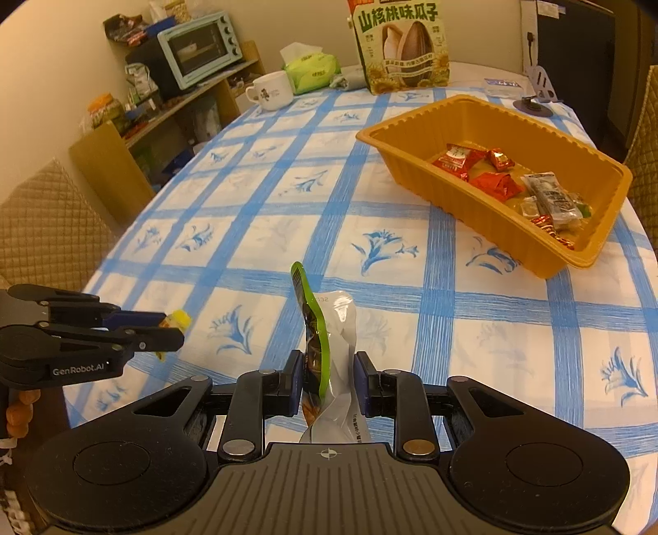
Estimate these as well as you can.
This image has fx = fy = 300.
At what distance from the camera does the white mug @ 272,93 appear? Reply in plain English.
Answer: It's roughly 598 mm from the lens.
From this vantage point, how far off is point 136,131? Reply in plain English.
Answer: Around 797 mm.
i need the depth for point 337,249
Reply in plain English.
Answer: Point 337,249 sits about 304 mm away.
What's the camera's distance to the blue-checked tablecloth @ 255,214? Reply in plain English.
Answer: Close to 376 mm.
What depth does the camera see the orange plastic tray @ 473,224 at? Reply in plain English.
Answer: Somewhere near 273 mm.
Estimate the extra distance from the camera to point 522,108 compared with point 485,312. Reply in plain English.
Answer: Point 522,108 is farther by 210 mm.
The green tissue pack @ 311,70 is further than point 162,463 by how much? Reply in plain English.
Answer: The green tissue pack @ 311,70 sits 593 mm further back.
